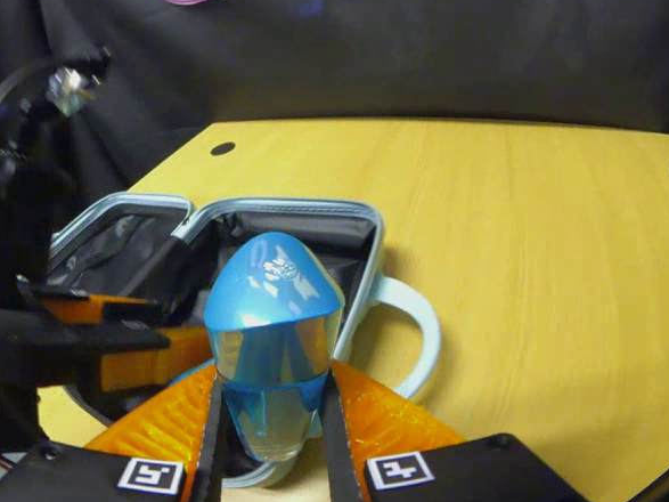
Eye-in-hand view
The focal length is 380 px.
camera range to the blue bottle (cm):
9.7
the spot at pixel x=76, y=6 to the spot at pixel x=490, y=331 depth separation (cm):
18.6
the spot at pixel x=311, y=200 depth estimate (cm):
41.2
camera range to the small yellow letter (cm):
Not in frame
